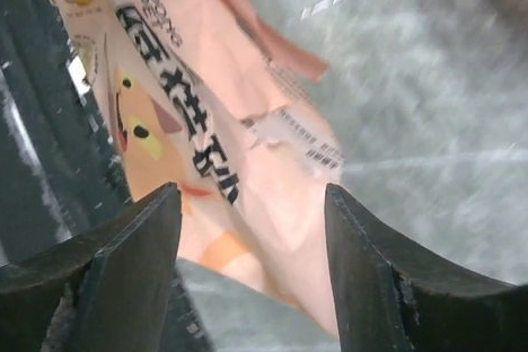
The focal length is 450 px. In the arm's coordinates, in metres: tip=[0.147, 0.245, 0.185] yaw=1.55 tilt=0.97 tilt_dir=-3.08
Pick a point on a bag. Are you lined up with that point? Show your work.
Bag: at (207, 111)
Going straight down, the gripper lands at: (292, 187)
Error right in the image ≈ -0.028 m
Error up in the image ≈ 0.036 m
Image right, in the arm's axes = (cos(yaw), sin(yaw)) = (cos(1.55), sin(1.55)) = (0.021, 1.000)
Image up, in the arm's axes = (-sin(yaw), cos(yaw)) = (-1.000, 0.021)
Move = error right · image right + error up · image up = -0.028 · (0.021, 1.000) + 0.036 · (-1.000, 0.021) = (-0.037, -0.027) m
New position = tip + move = (0.147, 0.245) + (-0.037, -0.027) = (0.110, 0.218) m
Length of the move = √((-0.037)² + (-0.027)²) = 0.046 m
Lined up (within 0.02 m)? 0.046 ≥ 0.02, so no
